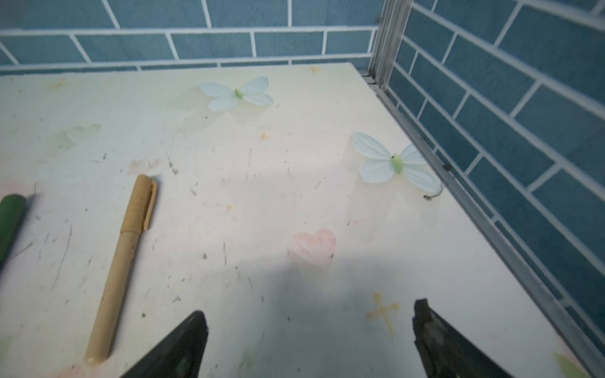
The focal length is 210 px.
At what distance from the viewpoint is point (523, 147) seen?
233 mm

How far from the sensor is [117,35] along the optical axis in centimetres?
31.3

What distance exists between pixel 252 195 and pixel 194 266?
0.08 metres

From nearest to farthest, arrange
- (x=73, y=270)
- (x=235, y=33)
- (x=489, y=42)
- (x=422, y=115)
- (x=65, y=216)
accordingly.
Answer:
(x=73, y=270)
(x=65, y=216)
(x=489, y=42)
(x=235, y=33)
(x=422, y=115)

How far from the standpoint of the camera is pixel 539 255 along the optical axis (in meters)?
0.23

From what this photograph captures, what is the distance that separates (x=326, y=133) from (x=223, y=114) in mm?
141

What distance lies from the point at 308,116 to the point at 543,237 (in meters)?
0.30

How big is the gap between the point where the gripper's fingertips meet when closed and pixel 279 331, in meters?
0.06

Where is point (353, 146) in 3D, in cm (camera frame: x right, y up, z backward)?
(5.7, 5.9, -26.2)

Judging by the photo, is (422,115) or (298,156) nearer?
(298,156)

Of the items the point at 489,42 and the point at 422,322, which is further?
the point at 489,42

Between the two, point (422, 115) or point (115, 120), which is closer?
point (115, 120)

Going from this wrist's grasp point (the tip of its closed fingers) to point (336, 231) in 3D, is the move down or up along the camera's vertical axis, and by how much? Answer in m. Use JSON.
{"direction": "up", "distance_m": 0.022}

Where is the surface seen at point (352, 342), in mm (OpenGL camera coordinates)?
(30, -89, -141)

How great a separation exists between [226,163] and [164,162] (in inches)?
2.54

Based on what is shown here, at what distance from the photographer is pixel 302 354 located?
13.6 centimetres

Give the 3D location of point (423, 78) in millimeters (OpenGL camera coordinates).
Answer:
(193, 187, -356)

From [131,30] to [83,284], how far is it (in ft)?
1.13

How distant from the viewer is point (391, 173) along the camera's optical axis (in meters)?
0.24

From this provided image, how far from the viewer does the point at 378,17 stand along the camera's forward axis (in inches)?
14.57

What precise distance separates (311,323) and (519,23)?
34.1 cm

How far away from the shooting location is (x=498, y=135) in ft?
0.84

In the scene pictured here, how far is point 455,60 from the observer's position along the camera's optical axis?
0.30m

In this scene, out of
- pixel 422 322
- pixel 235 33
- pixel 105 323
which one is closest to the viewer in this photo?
pixel 422 322

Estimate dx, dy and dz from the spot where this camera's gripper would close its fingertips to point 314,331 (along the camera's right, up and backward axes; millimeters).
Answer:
(5, -34, -49)

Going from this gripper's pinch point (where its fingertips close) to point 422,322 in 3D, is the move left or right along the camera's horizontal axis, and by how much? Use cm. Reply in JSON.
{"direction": "right", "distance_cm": 4.7}

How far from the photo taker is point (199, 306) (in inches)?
5.84
